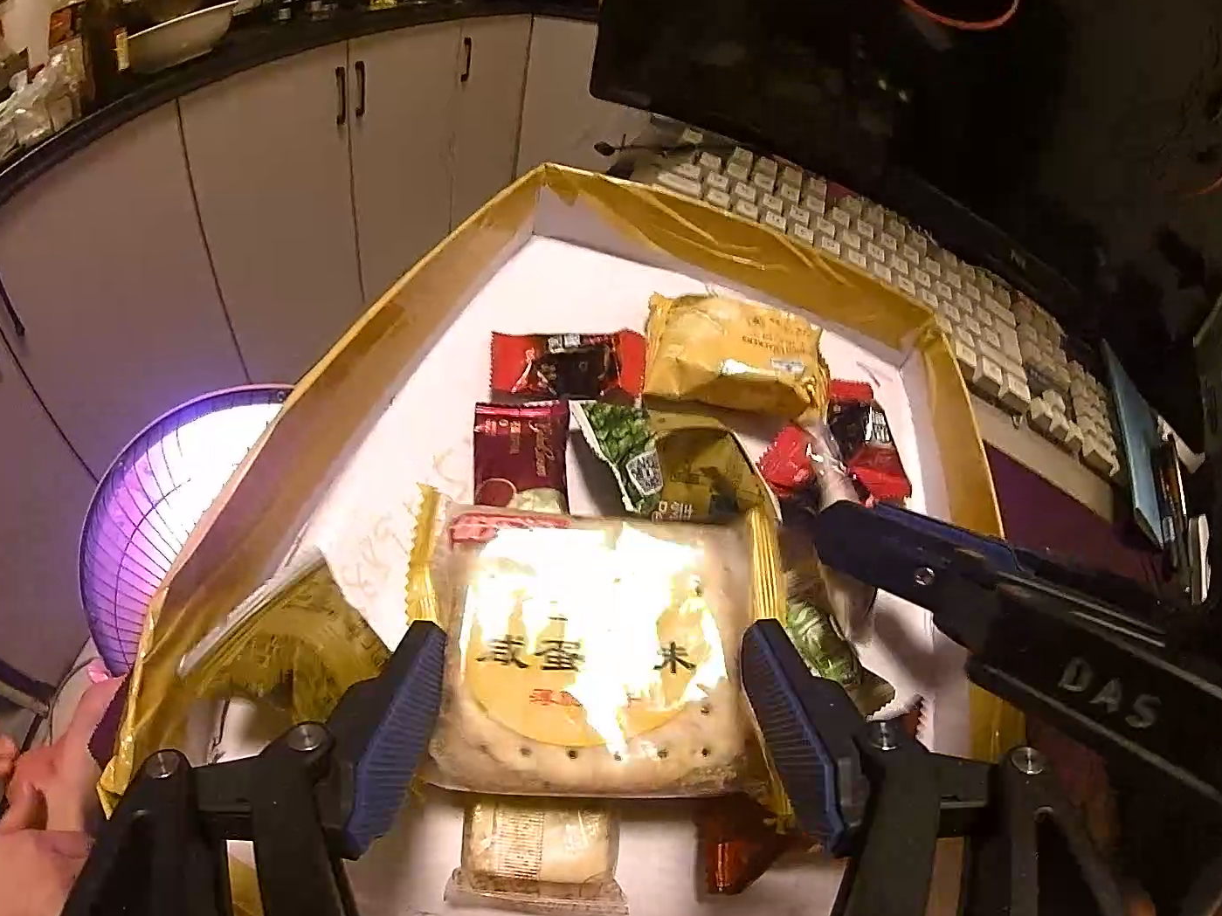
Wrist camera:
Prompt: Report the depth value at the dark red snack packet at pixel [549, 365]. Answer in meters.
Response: 0.196

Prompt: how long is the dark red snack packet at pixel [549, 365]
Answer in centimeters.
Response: 5.8

